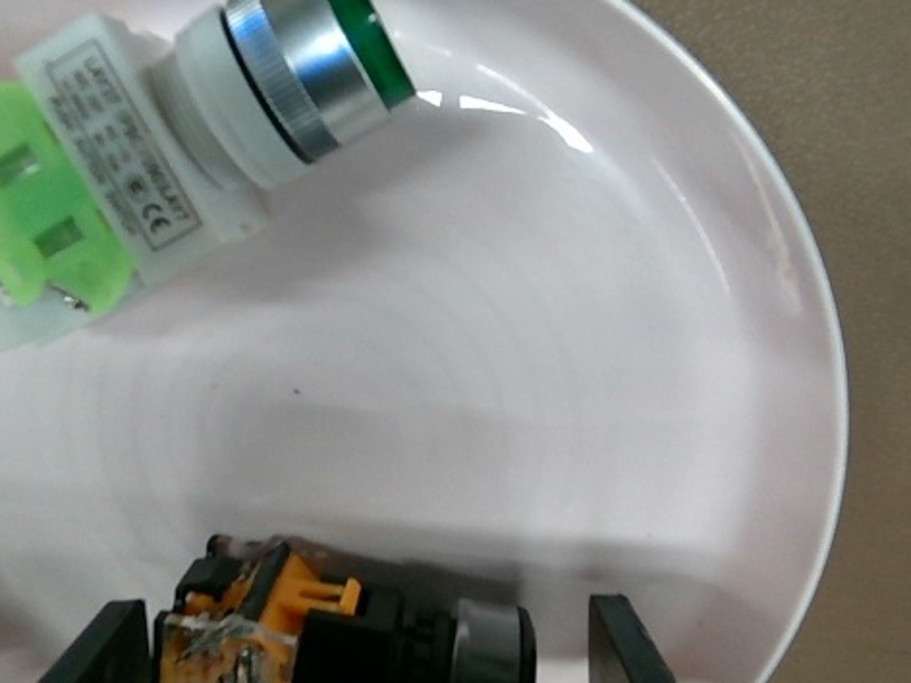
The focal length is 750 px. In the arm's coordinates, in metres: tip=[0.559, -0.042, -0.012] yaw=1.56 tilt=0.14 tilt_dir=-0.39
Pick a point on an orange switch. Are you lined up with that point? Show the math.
Orange switch: at (346, 676)
Going straight down, the gripper lands at: (368, 610)
Gap right in the image ≈ 0.000 m
Gap up in the image ≈ 0.008 m, after correcting for the viewing angle (in raw pixels, the point is below the landing spot)
Image right, in the arm's axes = (cos(yaw), sin(yaw)) = (cos(1.56), sin(1.56)) = (0.011, 1.000)
Image up, in the arm's axes = (-sin(yaw), cos(yaw)) = (-1.000, 0.011)
Move = gap right × image right + gap up × image up = 0.000 × (0.011, 1.000) + 0.008 × (-1.000, 0.011) = (-0.008, 0.000) m
Target = tip + move = (0.559, -0.042) + (-0.008, 0.000) = (0.551, -0.042) m
Length of the move = √((-0.008)² + 0.000²) = 0.008 m
Lined up (within 0.02 m)? 0.008 < 0.02, so yes
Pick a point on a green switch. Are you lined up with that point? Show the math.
Green switch: at (153, 143)
Going straight down, the gripper lands at: (368, 610)
Gap right in the image ≈ -0.025 m
Gap up in the image ≈ 0.099 m
Image right, in the arm's axes = (cos(yaw), sin(yaw)) = (cos(1.56), sin(1.56)) = (0.011, 1.000)
Image up, in the arm's axes = (-sin(yaw), cos(yaw)) = (-1.000, 0.011)
Move = gap right × image right + gap up × image up = -0.025 × (0.011, 1.000) + 0.099 × (-1.000, 0.011) = (-0.099, -0.024) m
Target = tip + move = (0.559, -0.042) + (-0.099, -0.024) = (0.460, -0.066) m
Length of the move = √((-0.099)² + (-0.024)²) = 0.102 m
Lined up (within 0.02 m)? 0.102 ≥ 0.02, so no
